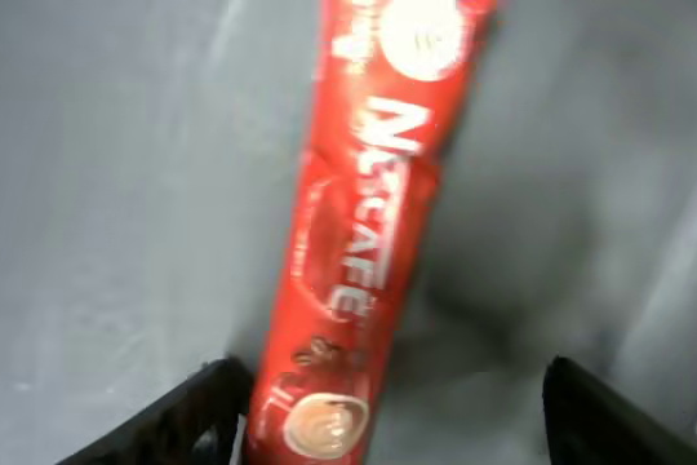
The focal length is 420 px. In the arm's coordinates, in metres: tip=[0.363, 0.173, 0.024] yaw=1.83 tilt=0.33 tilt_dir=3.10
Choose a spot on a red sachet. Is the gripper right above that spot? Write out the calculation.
Red sachet: pixel (355, 246)
Going straight down, the gripper lands at: (388, 372)
Offset right in the picture ~ -0.008 m
Offset up in the picture ~ 0.033 m
Picture right, in the arm's axes = (cos(yaw), sin(yaw)) = (cos(1.83), sin(1.83)) = (-0.256, 0.967)
Picture up, in the arm's axes = (-sin(yaw), cos(yaw)) = (-0.967, -0.256)
Move = offset right * picture right + offset up * picture up = -0.008 * (-0.256, 0.967) + 0.033 * (-0.967, -0.256) = (-0.030, -0.016) m
New position = tip + move = (0.363, 0.173) + (-0.030, -0.016) = (0.333, 0.157) m
Distance to move = sqrt((-0.030)**2 + (-0.016)**2) = 0.034 m
Lined up (within 0.02 m)? 0.034 >= 0.02, so no
